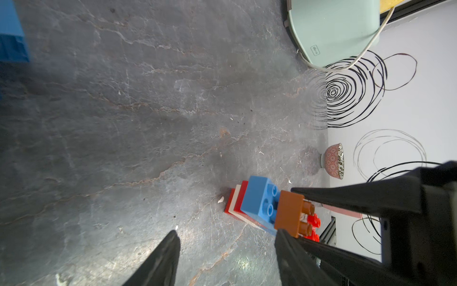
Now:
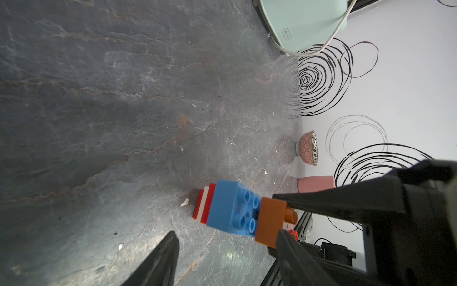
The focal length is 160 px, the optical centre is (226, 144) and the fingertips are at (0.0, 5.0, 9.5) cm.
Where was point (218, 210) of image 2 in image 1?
[250, 200]
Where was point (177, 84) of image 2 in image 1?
[220, 102]
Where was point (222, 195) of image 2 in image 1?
[254, 188]
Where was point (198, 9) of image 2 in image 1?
[238, 38]
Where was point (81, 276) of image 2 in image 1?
[153, 244]
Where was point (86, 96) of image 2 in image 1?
[163, 113]
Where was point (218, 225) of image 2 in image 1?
[251, 211]
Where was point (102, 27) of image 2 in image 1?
[174, 62]
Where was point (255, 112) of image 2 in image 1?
[281, 124]
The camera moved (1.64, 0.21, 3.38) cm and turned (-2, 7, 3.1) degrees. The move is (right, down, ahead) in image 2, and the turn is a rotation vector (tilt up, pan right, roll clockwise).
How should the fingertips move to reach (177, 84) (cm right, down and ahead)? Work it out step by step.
In image 1: (220, 102)
Lens distortion: small
Corrected for the turn = (220, 102) rotated by (2, -7, -3.1) degrees = (198, 96)
Shift in x = 198 − 177 = 21 px
Pixels from centre = 198 − 226 = -28 px
Depth = (focal length × move right − pixels from centre × move ahead) / shift = (160 × 1.64 − (-28) × 3.38) / 21 = (262.4 − (-94.64)) / 21 = 357.04 / 21 = 17.0 cm
Right of the camera ≈ -5.2 cm
Down from the camera ≈ -6.0 cm
From the fingertips = (right, down, depth) − fingertips = (-5.2, -6.0, 17.0) − (0.0, 5.0, 9.5) = (-5.2, -11.0, 7.5) cm
Between the fingers? no
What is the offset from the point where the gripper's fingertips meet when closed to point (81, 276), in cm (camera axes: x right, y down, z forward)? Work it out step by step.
In image 1: (153, 244)
Lens distortion: small
Corrected for the turn = (153, 244) rotated by (2, -7, -3.1) degrees = (136, 247)
Shift in x = 136 − 81 = 55 px
Pixels from centre = 136 − 226 = -90 px
Depth = (focal length × move right − pixels from centre × move ahead) / shift = (160 × 1.64 − (-90) × 3.38) / 55 = (262.4 − (-304.2)) / 55 = 566.6 / 55 = 10.3 cm
Right of the camera ≈ -9.4 cm
Down from the camera ≈ 8.0 cm
From the fingertips = (right, down, depth) − fingertips = (-9.4, 8.0, 10.3) − (0.0, 5.0, 9.5) = (-9.4, 3.0, 0.8) cm
Between the fingers? no
